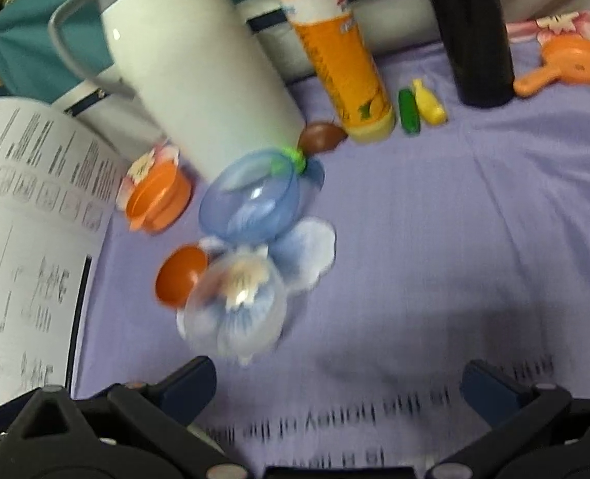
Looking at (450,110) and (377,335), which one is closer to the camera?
(377,335)

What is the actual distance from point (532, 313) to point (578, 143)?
0.551ft

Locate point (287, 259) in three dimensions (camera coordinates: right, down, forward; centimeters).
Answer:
(-0.6, 1.7, 33.8)

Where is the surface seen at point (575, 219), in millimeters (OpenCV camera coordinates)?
(203, -19, 225)

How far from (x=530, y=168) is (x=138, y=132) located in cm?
57.4

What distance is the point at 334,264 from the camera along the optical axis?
310 millimetres

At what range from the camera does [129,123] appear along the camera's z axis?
581mm

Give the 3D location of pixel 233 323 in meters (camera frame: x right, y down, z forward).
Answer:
(-0.055, 0.072, 0.325)

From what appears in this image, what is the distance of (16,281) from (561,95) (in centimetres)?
67.2

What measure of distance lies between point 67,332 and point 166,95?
1.099ft

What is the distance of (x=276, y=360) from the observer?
282mm

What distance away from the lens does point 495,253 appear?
9.68 inches

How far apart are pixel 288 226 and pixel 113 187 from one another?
0.389 m

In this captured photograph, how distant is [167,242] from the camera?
0.445m

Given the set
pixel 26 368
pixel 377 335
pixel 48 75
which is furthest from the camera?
pixel 48 75

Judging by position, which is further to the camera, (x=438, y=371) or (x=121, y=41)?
(x=121, y=41)

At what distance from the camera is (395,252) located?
0.288m

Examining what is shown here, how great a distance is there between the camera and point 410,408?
0.213 meters

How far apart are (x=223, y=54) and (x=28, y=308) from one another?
0.396 m

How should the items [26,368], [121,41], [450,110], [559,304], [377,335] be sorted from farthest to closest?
[26,368], [450,110], [121,41], [377,335], [559,304]

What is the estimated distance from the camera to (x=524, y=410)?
2.55 inches

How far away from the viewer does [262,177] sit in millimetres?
410

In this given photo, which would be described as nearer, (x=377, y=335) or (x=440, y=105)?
(x=377, y=335)
